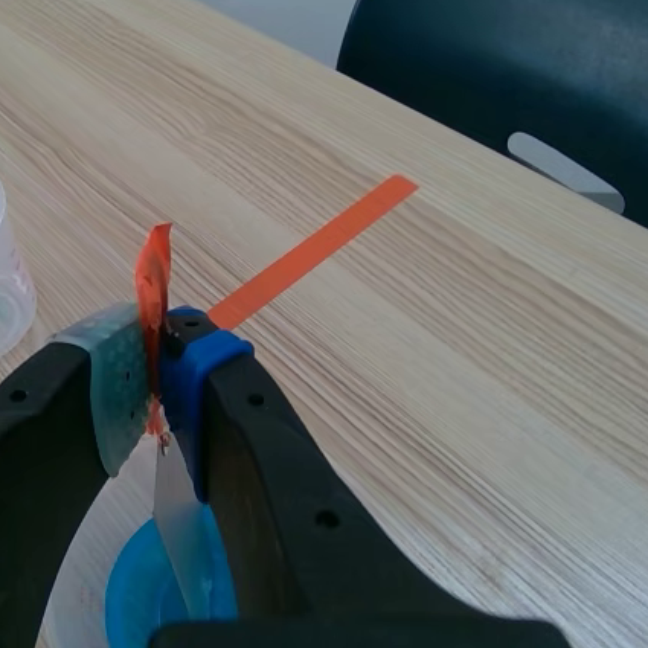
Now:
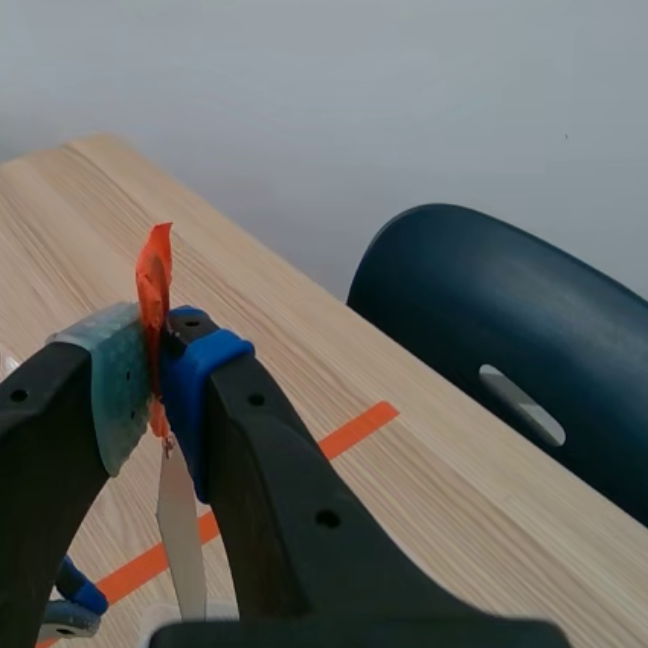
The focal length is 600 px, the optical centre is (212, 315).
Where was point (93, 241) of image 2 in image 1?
[2, 35]
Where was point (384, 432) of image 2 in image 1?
[401, 211]
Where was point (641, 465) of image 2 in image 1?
out of view
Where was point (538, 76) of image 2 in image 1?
out of view
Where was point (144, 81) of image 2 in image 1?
out of view
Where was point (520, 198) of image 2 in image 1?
out of view
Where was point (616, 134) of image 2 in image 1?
out of view
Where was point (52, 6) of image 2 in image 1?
out of view
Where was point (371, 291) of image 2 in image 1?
[364, 59]
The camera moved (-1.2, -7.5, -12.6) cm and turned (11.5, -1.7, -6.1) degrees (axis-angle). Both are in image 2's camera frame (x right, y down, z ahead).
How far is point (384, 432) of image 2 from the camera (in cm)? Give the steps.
Match in image 1: (401, 211)
Lens distortion: small
Corrected for the turn = (401, 211) rotated by (-11.5, 1.7, 6.1) degrees = (422, 353)
Shift in y = 353 - 432 = -79 px
Pixels from centre = 353 - 315 = 38 px
Depth = (focal length · move down - pixels from centre · move ahead) / shift = (600 · (-7.5) - 38 · (-12.6)) / (-79) = (-4500 - (-478.8)) / (-79) = -4021.2 / (-79) = 50.9 cm
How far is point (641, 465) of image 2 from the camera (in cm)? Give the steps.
Match in image 1: out of view, so can't triangulate
Depth ≈ 49.1 cm
